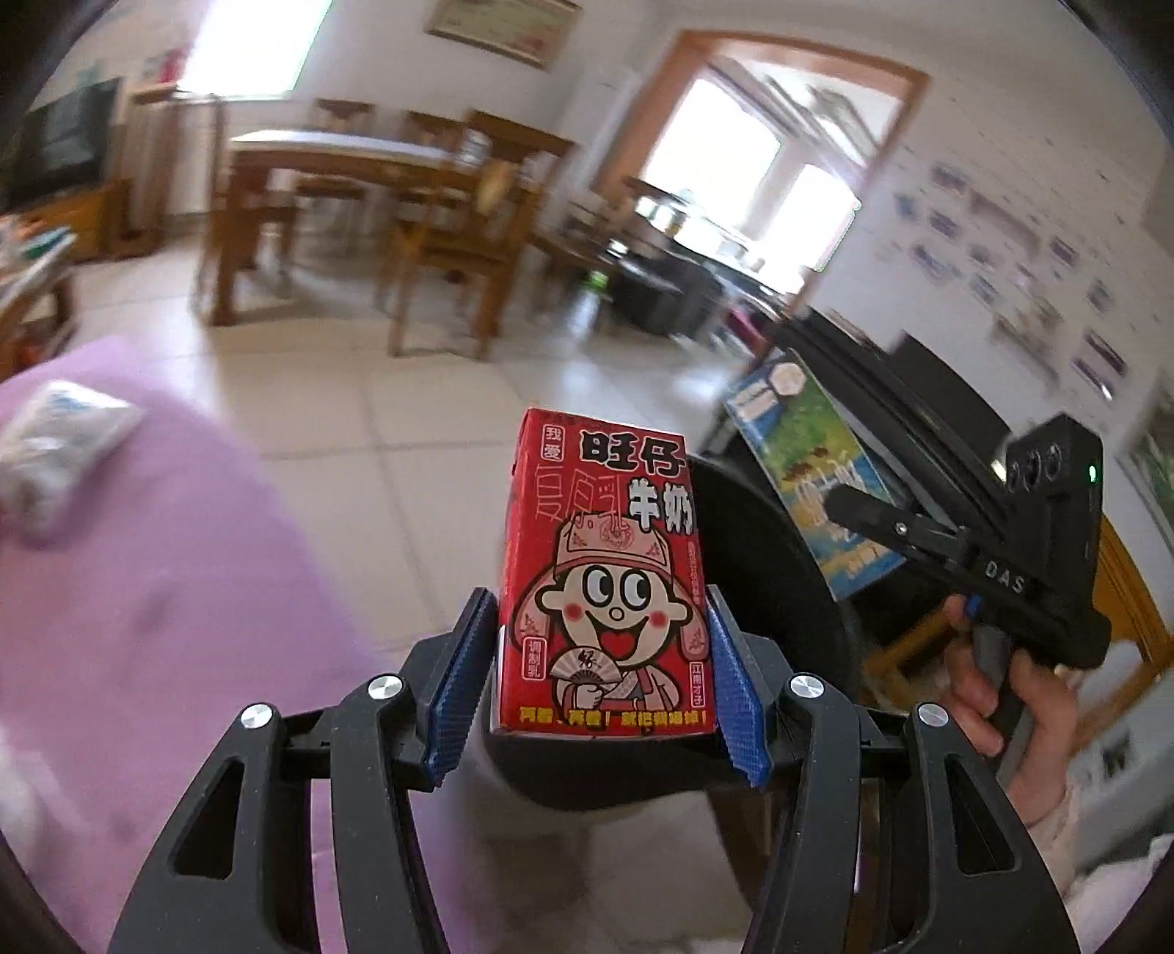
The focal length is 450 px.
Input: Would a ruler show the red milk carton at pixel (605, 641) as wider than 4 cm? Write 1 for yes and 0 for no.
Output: 1
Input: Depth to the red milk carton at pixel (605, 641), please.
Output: 10.3 cm.
